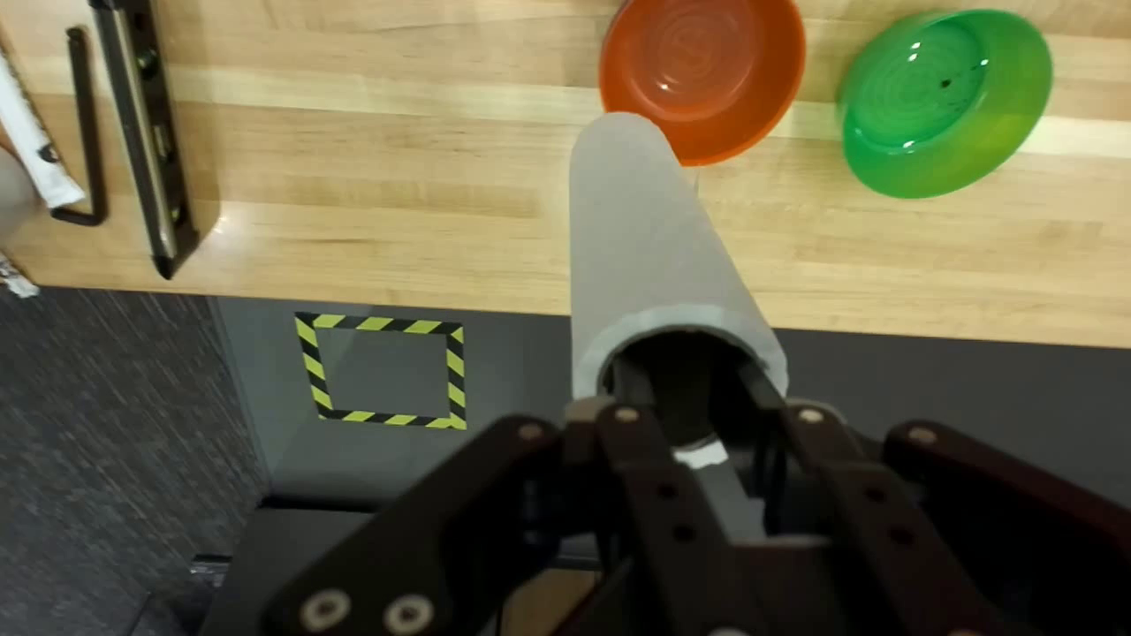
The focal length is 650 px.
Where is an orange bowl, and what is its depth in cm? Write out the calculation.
Location: (701, 56)
Endpoints: (599, 83), (799, 83)
Size in the image = 799 - 599 = 200 px
Physical size ≈ 11.8 cm
Depth = focal length · physical size / size in the image = 650 · 11.8 / 200 = 38.4 cm
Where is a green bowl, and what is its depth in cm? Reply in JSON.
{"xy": [948, 80], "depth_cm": 42.5}
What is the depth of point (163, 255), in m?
0.483
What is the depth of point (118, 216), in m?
0.518
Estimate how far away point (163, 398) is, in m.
2.146
